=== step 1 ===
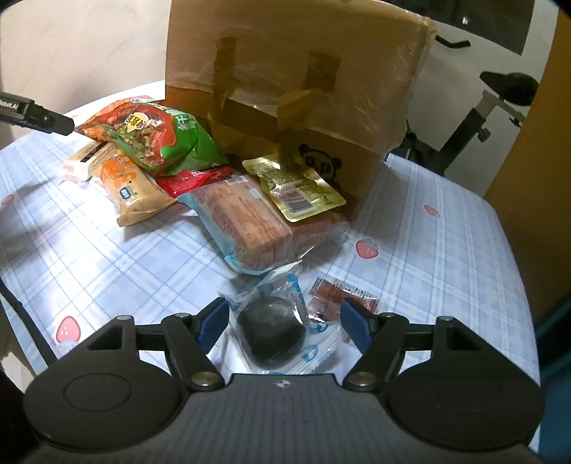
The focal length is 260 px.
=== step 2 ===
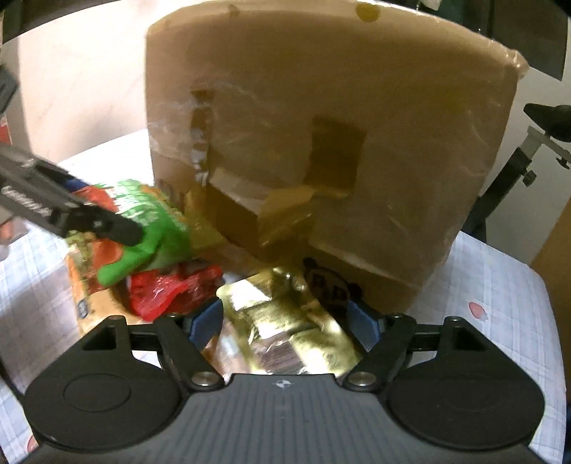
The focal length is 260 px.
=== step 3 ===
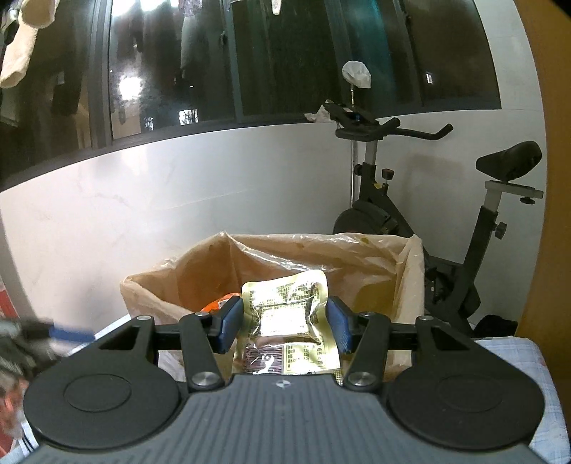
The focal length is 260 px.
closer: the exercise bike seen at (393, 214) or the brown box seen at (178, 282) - The brown box
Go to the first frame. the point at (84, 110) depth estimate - 393 mm
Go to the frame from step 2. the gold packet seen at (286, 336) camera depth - 143 mm
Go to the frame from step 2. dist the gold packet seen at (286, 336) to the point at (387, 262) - 69 mm
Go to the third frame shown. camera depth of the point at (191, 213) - 1165 mm
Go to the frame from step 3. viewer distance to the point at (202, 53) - 1109 mm
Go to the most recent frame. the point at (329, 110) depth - 1081 mm
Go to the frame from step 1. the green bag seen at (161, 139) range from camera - 198 mm
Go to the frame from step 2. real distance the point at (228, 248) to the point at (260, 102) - 108 mm
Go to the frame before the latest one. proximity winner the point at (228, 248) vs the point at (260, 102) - The point at (260, 102)
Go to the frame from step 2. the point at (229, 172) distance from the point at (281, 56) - 85 mm
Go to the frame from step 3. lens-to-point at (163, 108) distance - 1091 mm
